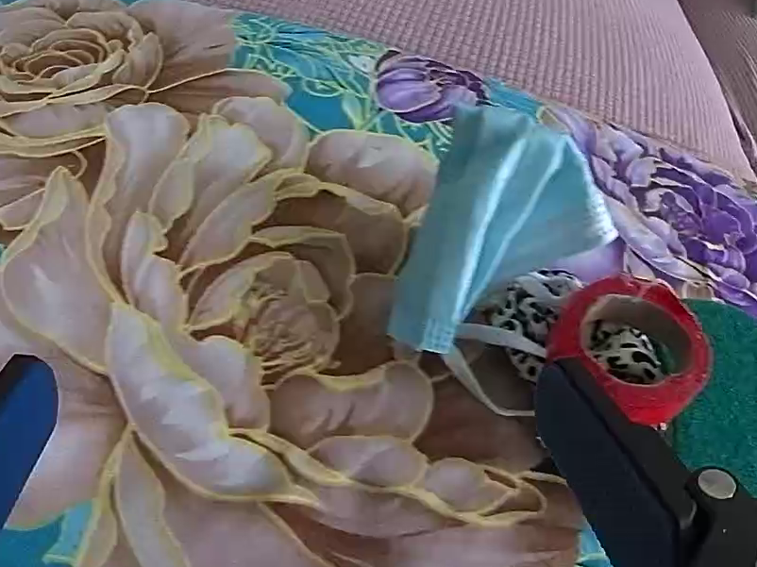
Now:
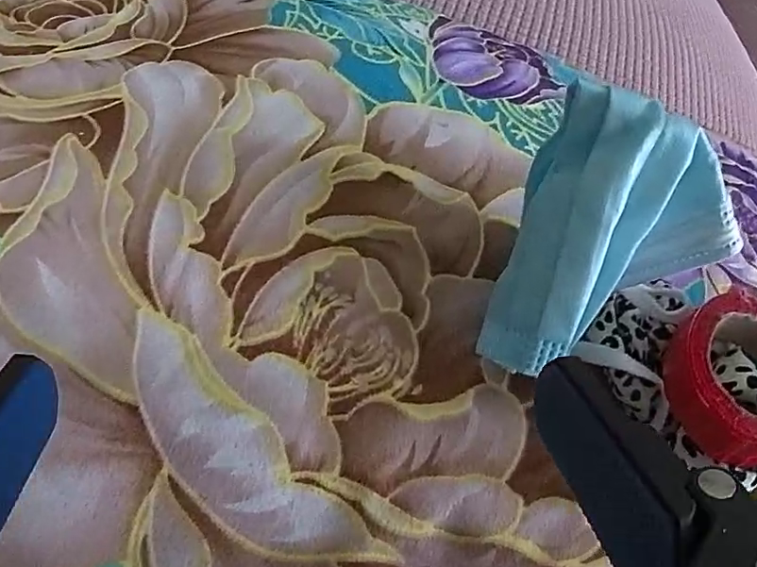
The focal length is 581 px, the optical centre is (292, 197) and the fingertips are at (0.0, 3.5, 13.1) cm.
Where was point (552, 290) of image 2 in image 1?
[436, 279]
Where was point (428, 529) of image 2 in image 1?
[342, 479]
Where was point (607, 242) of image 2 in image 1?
[480, 238]
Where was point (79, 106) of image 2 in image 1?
[69, 143]
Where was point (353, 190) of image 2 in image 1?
[293, 205]
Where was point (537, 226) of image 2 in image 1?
[427, 228]
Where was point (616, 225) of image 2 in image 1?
[489, 223]
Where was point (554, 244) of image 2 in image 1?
[436, 242]
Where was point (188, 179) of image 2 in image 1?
[156, 200]
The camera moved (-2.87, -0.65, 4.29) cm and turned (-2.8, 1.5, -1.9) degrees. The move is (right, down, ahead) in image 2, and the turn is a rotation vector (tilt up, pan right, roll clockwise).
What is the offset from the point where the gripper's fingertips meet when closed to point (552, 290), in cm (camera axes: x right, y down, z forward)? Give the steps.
In image 1: (436, 279)
Lens distortion: too large to triangulate
Estimated depth ≈ 14.5 cm
Right of the camera ≈ 7.1 cm
Down from the camera ≈ 2.5 cm
From the fingertips = (right, down, depth) − fingertips = (7.1, 2.5, 14.5) − (0.0, 3.5, 13.1) = (7.1, -1.0, 1.4) cm
Between the fingers? no
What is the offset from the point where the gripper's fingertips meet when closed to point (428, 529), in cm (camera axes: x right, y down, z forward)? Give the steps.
In image 1: (342, 479)
Lens distortion: too large to triangulate
Estimated depth ≈ 13.8 cm
Right of the camera ≈ 3.7 cm
Down from the camera ≈ 9.1 cm
From the fingertips = (right, down, depth) − fingertips = (3.7, 9.1, 13.8) − (0.0, 3.5, 13.1) = (3.7, 5.6, 0.7) cm
Between the fingers? no
